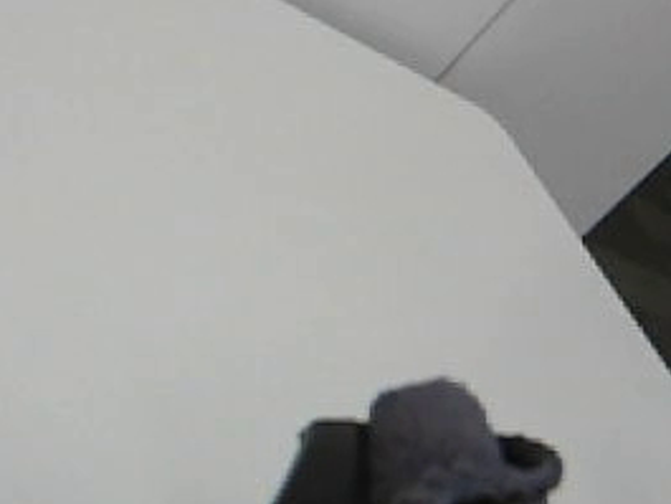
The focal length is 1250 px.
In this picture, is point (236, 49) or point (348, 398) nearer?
point (348, 398)

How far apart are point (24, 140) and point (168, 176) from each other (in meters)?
0.087

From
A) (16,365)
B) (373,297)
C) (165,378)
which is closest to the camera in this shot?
(16,365)

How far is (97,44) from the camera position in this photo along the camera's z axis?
0.710 metres

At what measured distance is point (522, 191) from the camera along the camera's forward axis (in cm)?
103.1

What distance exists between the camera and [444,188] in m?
0.913

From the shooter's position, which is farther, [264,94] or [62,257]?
[264,94]

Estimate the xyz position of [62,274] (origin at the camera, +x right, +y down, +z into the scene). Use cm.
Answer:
(-11.4, 0.9, 52.8)

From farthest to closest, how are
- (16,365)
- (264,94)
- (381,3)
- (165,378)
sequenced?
(381,3)
(264,94)
(165,378)
(16,365)

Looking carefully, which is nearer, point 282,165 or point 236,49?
point 282,165

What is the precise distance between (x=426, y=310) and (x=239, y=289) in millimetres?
159

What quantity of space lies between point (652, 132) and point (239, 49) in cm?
63.0

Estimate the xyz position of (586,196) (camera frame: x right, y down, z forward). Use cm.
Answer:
(27.7, -6.1, 136.9)

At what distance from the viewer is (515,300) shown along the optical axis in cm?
84.0

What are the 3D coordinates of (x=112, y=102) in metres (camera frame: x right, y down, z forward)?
(-0.119, -0.080, 0.668)

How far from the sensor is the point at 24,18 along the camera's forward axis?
673 mm

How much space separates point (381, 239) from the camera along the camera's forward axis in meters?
0.767

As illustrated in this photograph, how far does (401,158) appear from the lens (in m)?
0.898

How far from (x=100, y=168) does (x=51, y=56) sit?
0.087 m

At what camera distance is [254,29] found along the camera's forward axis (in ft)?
2.925

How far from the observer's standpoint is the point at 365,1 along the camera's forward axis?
1067 millimetres

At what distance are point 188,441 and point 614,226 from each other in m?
3.496

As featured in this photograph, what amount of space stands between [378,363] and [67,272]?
0.188m
